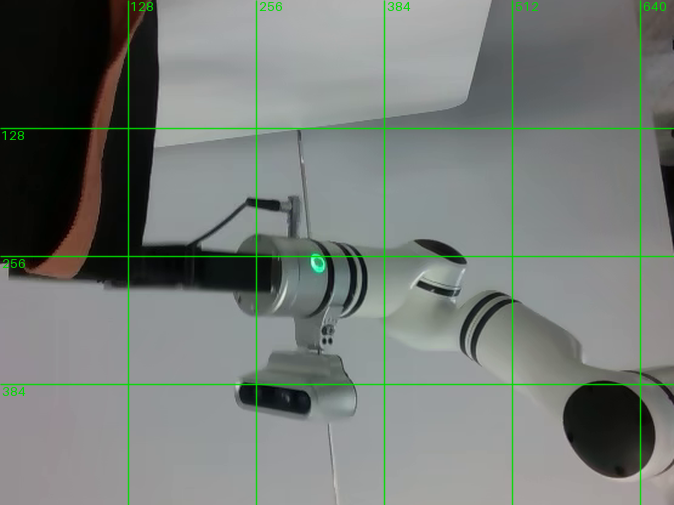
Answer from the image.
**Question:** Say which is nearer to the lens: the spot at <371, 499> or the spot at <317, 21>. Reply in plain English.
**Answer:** The spot at <371, 499> and the spot at <317, 21> differ in depth, and the closer of them is the spot at <317, 21>.

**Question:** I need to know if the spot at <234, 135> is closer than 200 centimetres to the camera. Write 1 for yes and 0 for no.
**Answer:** 1

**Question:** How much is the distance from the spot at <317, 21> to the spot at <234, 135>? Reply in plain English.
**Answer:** In the real scene, the spot at <317, 21> and the spot at <234, 135> are separated by 29.3 centimetres, point to point.

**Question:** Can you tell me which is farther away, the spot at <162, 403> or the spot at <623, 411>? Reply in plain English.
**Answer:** Comparing the spot at <623, 411> and the spot at <162, 403>, the more distant object is the spot at <162, 403>.

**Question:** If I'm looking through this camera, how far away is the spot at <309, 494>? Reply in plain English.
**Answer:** The camera sees the spot at <309, 494> at a depth of 81.8 centimetres.

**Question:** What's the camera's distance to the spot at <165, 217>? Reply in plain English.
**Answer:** From the look of it, the spot at <165, 217> is 87.4 centimetres from the camera.

